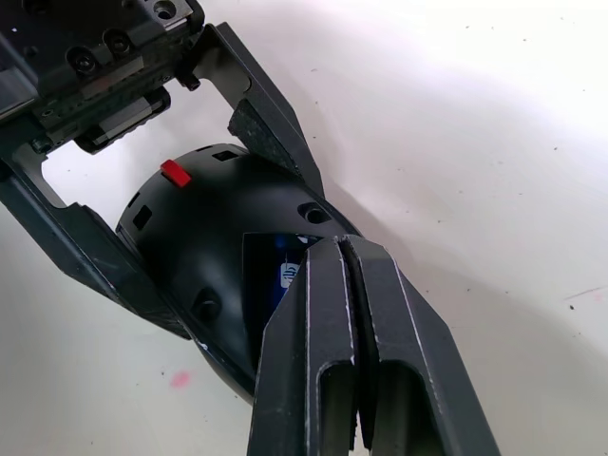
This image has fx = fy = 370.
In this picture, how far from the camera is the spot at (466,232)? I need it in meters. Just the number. 0.124
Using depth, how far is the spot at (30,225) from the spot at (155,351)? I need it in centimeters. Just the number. 5.3
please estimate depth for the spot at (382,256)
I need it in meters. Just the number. 0.084
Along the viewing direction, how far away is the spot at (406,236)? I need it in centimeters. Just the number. 12.7
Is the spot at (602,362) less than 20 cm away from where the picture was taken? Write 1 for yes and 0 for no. 1
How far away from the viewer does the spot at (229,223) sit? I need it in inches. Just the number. 4.4
